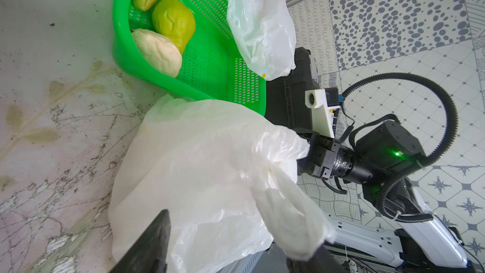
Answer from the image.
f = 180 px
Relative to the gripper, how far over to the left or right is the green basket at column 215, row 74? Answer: 3 cm left
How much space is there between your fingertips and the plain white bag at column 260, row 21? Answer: 45 cm
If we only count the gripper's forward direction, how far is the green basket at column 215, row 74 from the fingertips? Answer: 40 cm
